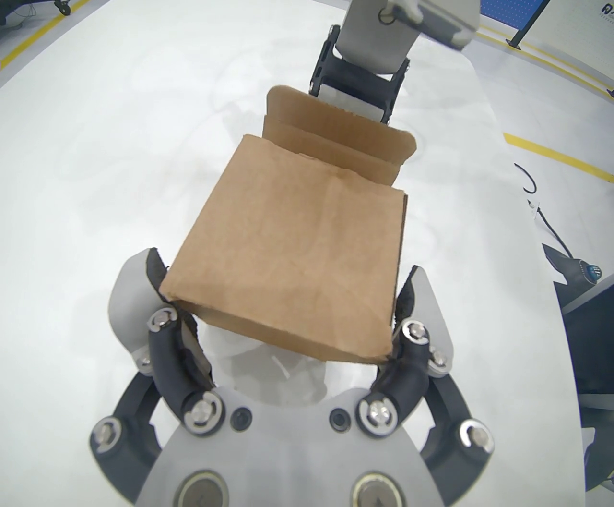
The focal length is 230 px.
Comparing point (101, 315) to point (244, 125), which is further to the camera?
point (244, 125)

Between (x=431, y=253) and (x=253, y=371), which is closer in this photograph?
(x=253, y=371)

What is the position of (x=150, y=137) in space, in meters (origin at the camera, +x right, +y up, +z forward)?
(-0.126, 0.106, 0.196)

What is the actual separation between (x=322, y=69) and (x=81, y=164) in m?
0.20

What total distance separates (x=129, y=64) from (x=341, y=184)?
0.30 m

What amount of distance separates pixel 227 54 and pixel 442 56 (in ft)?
1.22

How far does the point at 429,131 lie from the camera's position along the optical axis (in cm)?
27.0

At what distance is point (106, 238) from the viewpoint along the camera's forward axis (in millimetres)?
156

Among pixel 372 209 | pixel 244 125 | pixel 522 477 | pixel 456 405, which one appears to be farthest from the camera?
pixel 244 125

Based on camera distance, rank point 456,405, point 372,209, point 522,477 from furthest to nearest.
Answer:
point 522,477
point 372,209
point 456,405

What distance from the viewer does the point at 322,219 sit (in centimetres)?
9.5

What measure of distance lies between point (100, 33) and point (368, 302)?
429 millimetres

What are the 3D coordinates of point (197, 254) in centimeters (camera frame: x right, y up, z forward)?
(-3.4, 0.1, 8.1)

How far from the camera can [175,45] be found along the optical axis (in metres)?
0.26

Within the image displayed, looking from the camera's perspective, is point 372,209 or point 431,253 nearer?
point 372,209

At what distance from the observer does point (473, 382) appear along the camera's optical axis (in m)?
0.16

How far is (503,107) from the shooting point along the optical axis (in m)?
1.44

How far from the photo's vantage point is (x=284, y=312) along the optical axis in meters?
0.08

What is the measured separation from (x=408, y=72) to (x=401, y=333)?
1.319ft

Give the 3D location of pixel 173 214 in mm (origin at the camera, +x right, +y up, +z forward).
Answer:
(-90, 32, 171)

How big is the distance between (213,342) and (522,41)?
12.053 ft

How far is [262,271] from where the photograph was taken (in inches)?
3.20

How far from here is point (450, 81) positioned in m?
0.34
